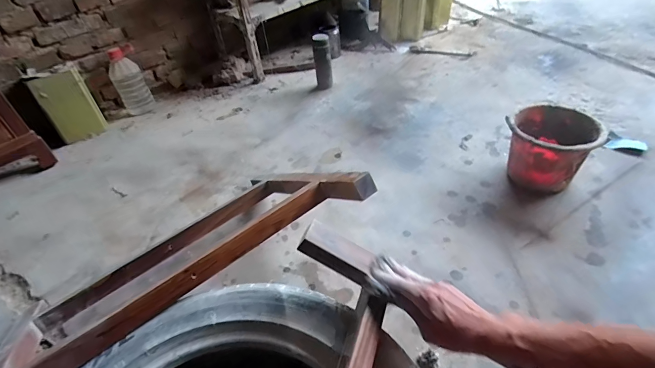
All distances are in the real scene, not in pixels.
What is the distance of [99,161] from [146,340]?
0.926 m

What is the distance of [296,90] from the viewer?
1.516 metres

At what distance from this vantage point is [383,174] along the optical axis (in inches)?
42.79

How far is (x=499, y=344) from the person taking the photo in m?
0.406

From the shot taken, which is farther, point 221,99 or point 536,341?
point 221,99

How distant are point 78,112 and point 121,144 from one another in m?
0.210

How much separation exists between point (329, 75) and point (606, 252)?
3.496 feet

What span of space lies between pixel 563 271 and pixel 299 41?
70.63 inches

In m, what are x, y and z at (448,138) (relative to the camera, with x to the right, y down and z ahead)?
(0.396, -0.149, 1.186)

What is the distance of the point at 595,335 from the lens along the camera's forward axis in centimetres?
34.9

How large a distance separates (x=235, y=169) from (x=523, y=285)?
0.849 m

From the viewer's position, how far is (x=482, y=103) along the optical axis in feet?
4.361

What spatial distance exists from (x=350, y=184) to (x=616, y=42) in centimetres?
171.3

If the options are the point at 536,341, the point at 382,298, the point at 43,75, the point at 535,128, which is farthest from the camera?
the point at 43,75

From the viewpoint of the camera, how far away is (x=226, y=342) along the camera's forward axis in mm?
569

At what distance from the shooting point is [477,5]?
2.167 meters

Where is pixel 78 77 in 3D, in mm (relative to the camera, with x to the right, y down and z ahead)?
(-898, -384, 1311)

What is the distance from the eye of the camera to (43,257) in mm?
957

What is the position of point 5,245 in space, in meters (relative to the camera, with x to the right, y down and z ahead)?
(-0.888, 0.168, 1.002)

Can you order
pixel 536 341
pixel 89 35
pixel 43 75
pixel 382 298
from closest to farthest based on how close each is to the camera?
pixel 536 341, pixel 382 298, pixel 43 75, pixel 89 35

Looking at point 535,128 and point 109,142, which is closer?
point 535,128

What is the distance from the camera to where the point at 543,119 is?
102.7cm
